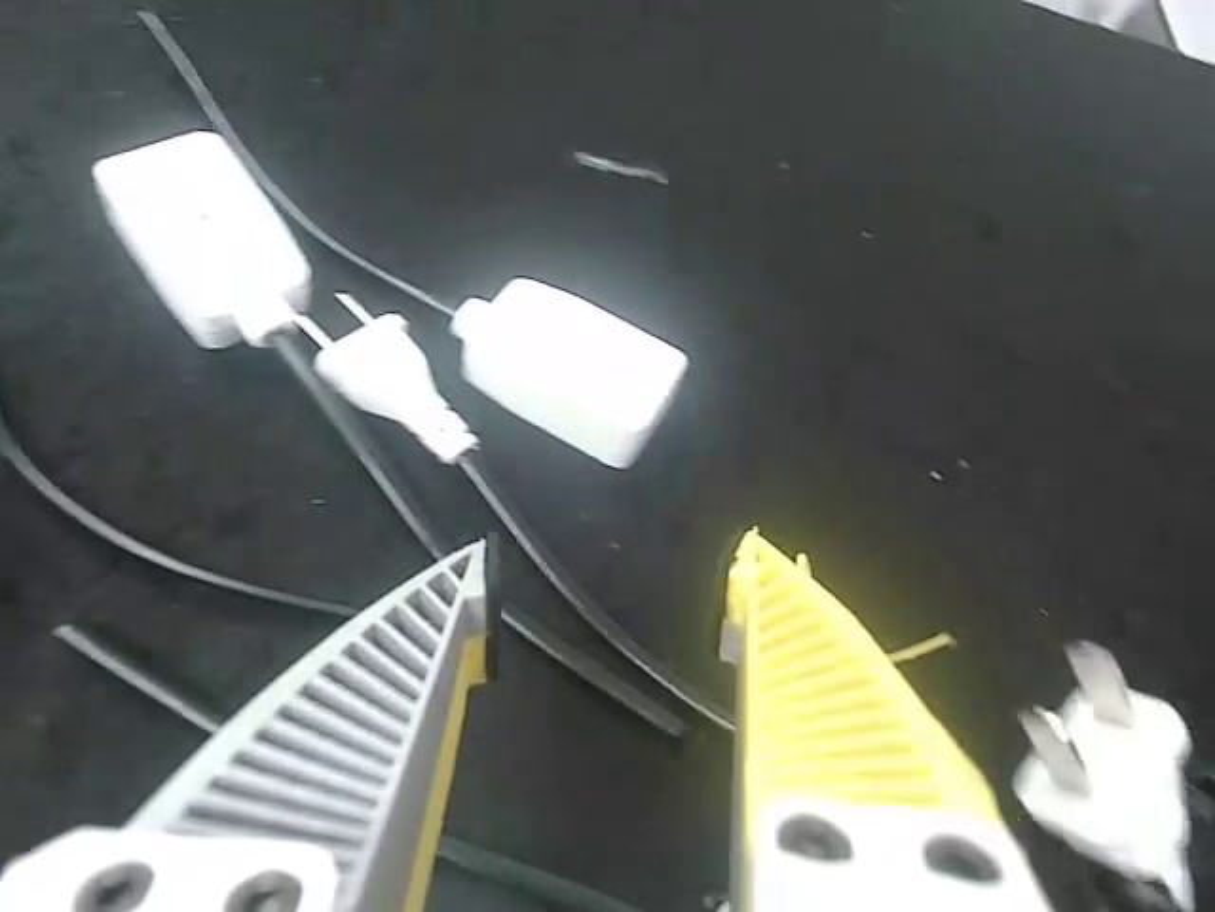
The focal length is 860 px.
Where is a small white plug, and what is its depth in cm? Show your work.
Pixel: (373, 365)
Opposite edges: (345, 334), (475, 443)
Span in the image = √((475 − 345)² + (443 − 334)²) = 170 px
Physical span ≈ 4.0 cm
Distance = focal length × physical span / span in the image = 860 × 4.0 / 170 = 20.2 cm
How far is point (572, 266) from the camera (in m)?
0.249
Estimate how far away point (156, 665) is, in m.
0.173
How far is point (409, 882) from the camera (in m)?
0.083
